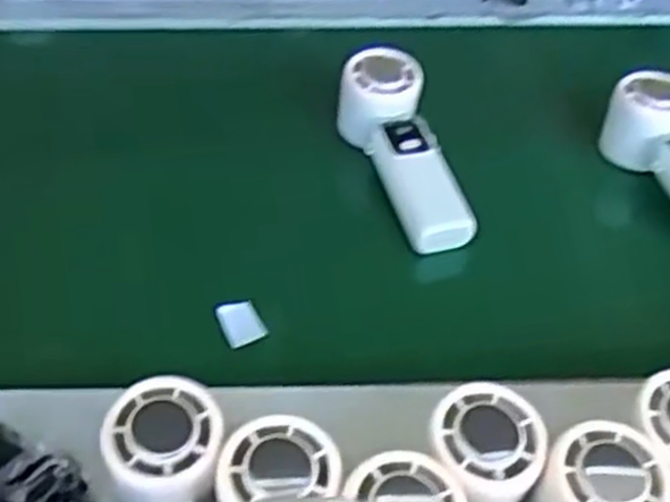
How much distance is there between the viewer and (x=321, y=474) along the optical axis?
399 mm

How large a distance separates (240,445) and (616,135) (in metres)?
0.405

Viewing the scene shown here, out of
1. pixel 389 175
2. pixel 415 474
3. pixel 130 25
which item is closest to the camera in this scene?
pixel 415 474

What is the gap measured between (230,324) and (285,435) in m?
0.143

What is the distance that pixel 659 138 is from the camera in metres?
0.650

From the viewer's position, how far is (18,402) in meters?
0.471

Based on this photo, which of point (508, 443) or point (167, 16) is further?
point (167, 16)

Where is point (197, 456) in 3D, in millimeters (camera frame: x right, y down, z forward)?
(-63, 93, 404)

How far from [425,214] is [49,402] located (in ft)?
0.874

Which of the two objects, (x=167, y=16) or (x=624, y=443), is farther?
(x=167, y=16)

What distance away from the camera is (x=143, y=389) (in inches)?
16.53

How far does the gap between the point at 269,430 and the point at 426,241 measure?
0.715ft

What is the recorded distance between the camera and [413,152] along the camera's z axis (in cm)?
62.2

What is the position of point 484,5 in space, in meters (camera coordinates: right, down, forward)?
(0.137, -0.225, 0.819)

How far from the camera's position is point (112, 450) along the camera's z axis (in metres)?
0.399

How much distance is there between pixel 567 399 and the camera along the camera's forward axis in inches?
19.37

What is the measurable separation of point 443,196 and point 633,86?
6.97 inches

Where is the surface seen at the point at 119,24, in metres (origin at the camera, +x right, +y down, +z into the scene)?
(-0.193, -0.203, 0.790)

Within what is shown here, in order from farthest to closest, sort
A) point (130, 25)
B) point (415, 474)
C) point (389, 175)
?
point (130, 25) → point (389, 175) → point (415, 474)

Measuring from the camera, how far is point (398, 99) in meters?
0.645

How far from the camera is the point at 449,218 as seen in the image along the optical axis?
1.945 feet

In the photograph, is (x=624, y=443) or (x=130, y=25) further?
(x=130, y=25)

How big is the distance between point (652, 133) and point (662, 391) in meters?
0.269
